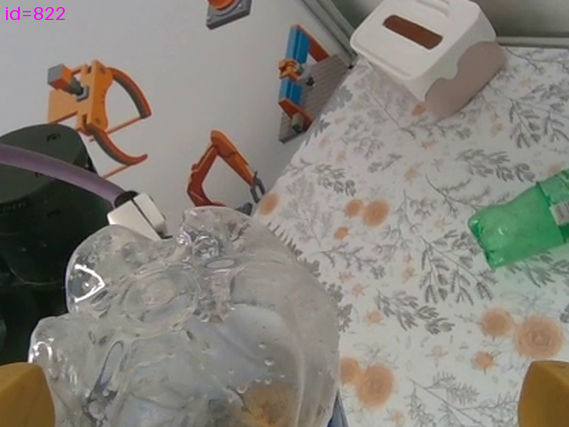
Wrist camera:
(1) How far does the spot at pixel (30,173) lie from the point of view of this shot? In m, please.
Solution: 0.226 meters
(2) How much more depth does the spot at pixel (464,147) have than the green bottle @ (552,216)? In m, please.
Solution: 0.178 meters
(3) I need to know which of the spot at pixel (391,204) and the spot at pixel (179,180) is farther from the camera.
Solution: the spot at pixel (179,180)
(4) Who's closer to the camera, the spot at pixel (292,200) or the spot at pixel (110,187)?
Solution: the spot at pixel (110,187)
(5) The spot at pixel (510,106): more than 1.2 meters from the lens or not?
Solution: no
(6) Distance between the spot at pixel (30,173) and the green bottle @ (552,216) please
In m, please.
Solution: 0.424 meters
